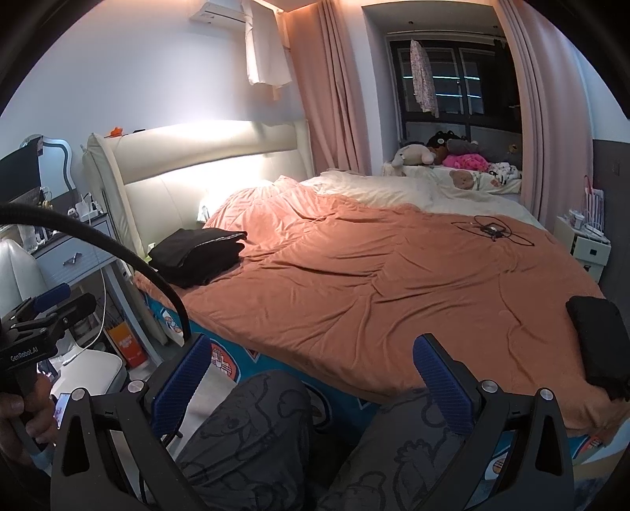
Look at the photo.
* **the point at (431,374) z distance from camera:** 3.9in
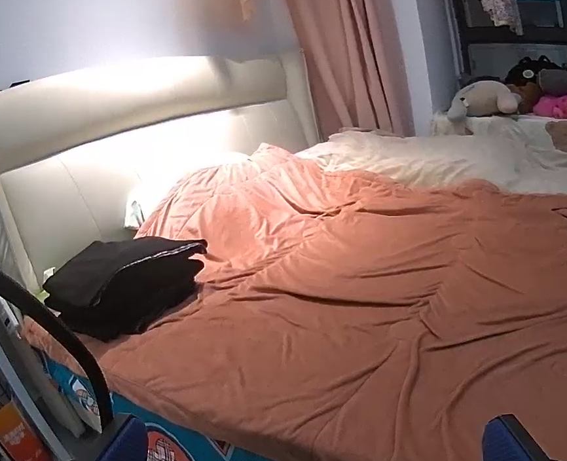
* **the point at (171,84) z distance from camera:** 56.0in
